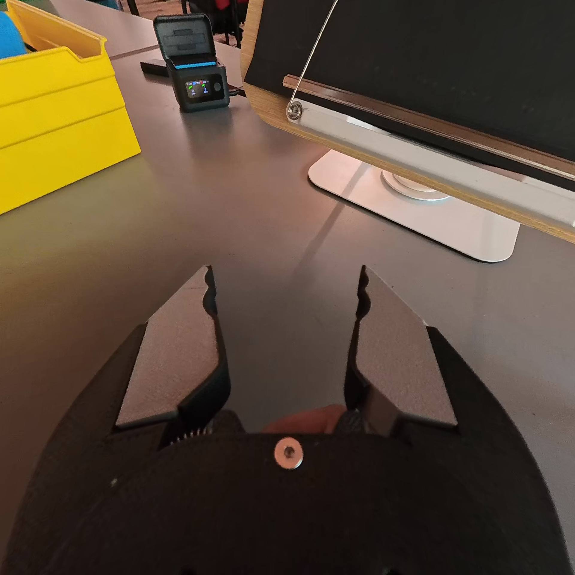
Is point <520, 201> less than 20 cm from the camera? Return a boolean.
true

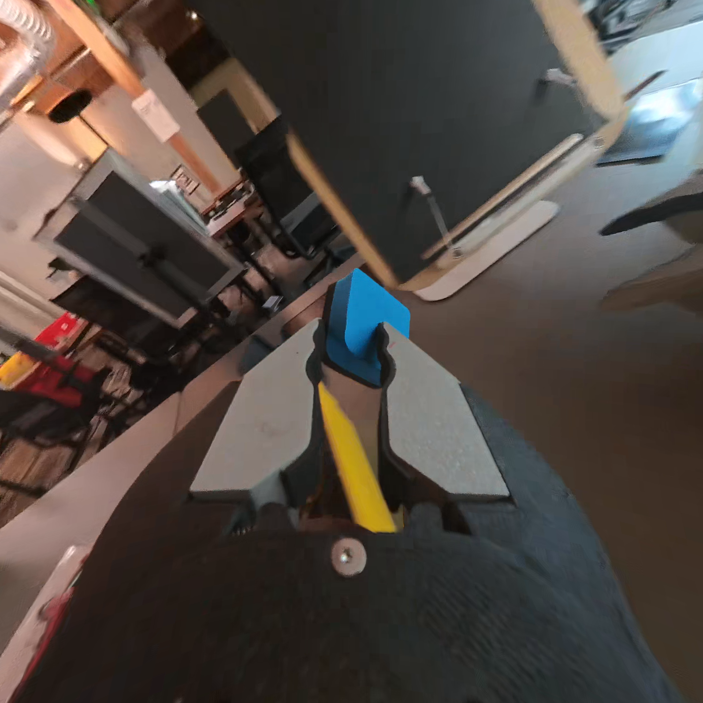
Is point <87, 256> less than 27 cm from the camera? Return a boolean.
false

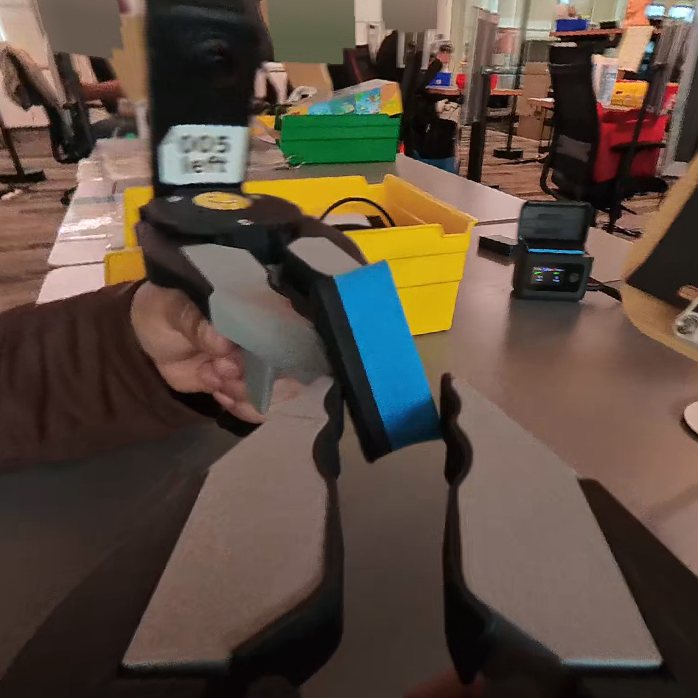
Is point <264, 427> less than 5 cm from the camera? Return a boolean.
false

